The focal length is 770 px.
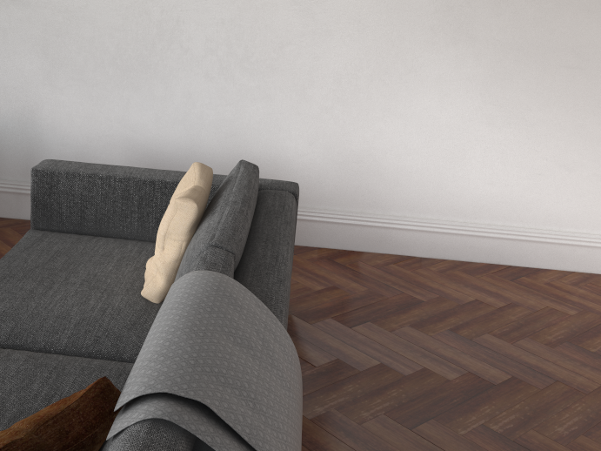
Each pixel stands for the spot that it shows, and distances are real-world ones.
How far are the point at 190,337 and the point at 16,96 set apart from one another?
325cm

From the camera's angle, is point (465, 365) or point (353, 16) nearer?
point (465, 365)

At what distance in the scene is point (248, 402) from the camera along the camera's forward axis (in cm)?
167

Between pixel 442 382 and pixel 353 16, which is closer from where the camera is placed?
pixel 442 382

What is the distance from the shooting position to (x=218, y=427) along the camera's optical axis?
154 centimetres

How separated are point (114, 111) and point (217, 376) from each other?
315cm

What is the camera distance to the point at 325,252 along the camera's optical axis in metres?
4.62

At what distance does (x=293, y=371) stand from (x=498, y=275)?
2740mm

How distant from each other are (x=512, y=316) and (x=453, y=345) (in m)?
0.54

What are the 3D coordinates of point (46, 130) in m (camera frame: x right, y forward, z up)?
(-1.52, 4.53, 0.57)

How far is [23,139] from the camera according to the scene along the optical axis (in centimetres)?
455

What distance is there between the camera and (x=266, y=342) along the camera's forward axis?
1983 millimetres

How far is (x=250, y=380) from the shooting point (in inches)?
68.8

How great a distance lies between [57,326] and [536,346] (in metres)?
2.24

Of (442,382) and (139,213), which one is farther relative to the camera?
(139,213)

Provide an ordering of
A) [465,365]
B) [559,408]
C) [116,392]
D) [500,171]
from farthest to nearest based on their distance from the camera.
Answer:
[500,171]
[465,365]
[559,408]
[116,392]

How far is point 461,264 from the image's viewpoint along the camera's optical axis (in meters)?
4.66

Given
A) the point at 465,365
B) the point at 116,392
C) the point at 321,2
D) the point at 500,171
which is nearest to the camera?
the point at 116,392

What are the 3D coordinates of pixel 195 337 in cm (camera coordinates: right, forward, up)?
(-24, 175, -25)

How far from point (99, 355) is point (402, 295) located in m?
2.00

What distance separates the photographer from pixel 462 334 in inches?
147

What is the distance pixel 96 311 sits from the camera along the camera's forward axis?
2.74 meters

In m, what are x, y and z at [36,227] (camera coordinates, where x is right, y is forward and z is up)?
(-1.24, 3.56, -0.01)
